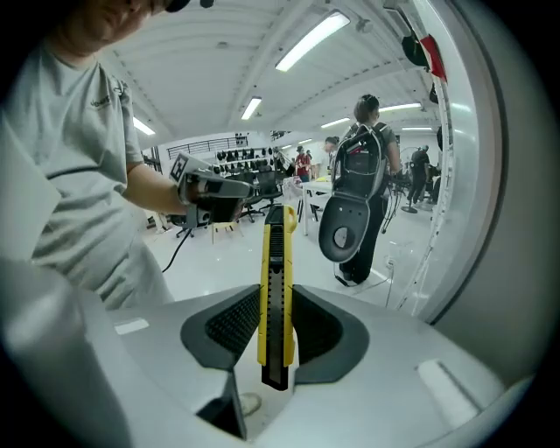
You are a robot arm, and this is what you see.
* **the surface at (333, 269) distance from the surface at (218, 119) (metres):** 4.78
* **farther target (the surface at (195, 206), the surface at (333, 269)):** surface at (333, 269)
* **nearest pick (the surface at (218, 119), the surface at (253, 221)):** surface at (253, 221)
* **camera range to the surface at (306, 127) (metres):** 4.12
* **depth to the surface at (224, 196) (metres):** 0.21
